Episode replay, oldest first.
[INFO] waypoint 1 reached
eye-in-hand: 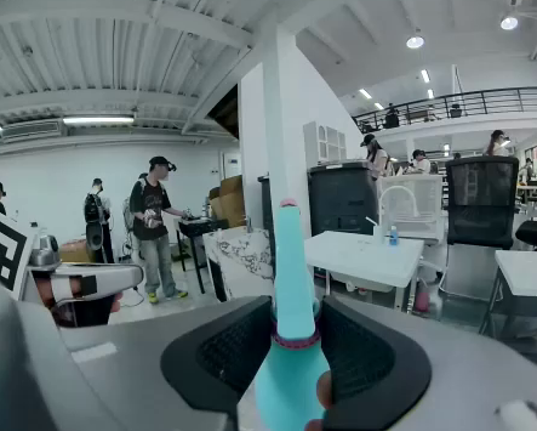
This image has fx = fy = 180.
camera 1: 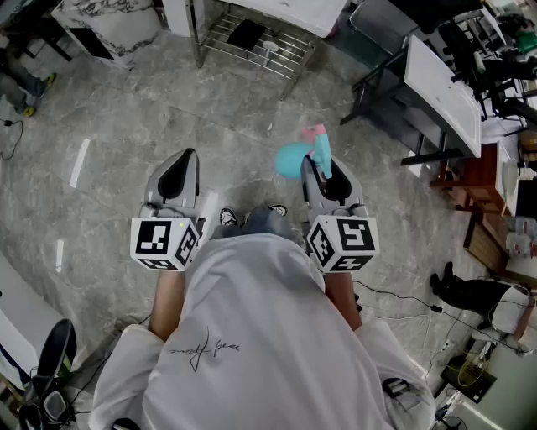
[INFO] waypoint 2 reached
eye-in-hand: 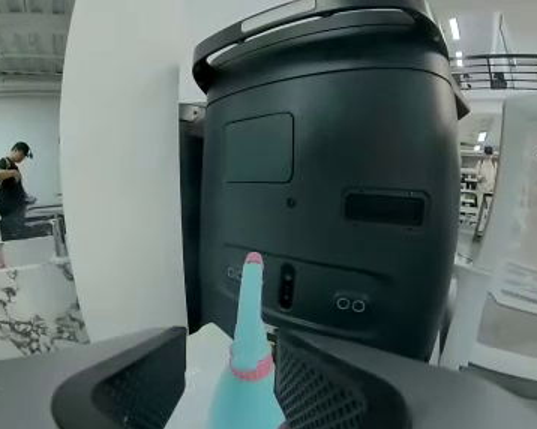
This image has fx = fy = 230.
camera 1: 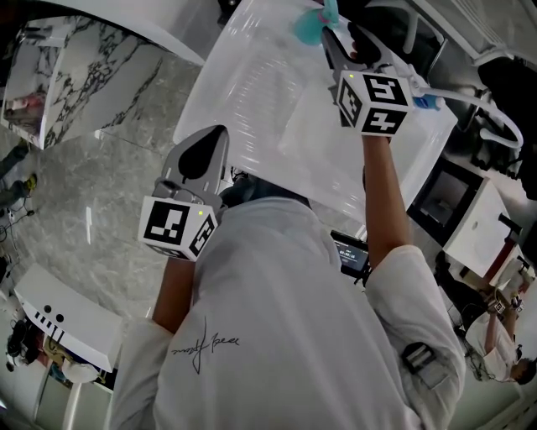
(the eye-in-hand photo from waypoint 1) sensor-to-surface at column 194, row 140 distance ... 420 cm
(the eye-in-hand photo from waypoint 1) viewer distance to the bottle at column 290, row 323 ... 8 cm
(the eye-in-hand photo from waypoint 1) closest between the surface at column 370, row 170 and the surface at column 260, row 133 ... the surface at column 370, row 170
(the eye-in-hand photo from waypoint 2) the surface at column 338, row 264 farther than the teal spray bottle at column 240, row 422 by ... 24 cm
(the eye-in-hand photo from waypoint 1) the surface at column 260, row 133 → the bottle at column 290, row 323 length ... 248 cm
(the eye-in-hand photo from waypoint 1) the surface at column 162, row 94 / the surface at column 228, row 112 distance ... 123 cm
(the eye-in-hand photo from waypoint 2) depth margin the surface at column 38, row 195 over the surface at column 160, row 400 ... 235 cm
